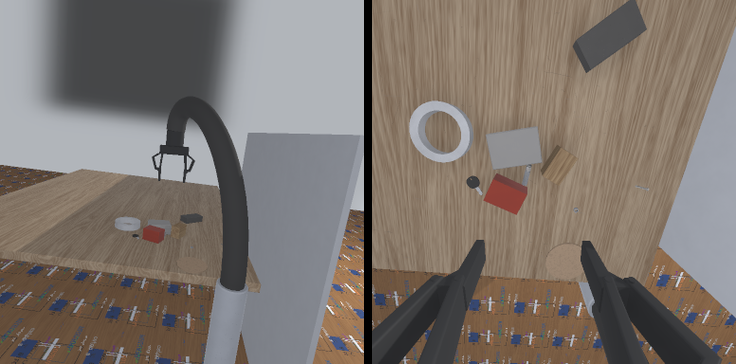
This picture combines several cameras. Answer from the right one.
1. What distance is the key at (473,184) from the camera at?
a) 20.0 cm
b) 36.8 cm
b)
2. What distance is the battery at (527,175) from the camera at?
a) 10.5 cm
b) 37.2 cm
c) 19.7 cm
b)
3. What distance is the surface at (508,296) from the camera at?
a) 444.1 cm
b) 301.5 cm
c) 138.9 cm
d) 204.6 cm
c)
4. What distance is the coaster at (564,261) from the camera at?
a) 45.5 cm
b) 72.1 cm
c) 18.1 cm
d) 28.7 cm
a)
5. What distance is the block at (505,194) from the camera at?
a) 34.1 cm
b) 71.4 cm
a)
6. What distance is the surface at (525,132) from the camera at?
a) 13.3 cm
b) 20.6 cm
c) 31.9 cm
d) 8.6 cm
c)
